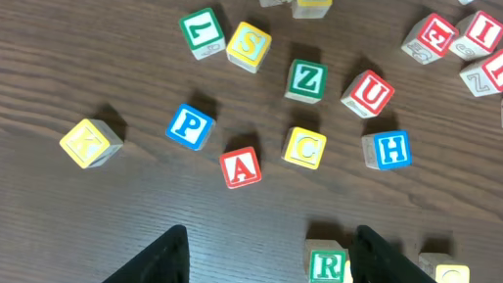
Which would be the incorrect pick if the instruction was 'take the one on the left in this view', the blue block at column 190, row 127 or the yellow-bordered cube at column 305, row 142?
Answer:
The yellow-bordered cube.
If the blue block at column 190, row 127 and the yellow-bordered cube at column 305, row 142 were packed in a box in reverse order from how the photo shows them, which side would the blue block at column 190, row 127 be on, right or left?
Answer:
Right.
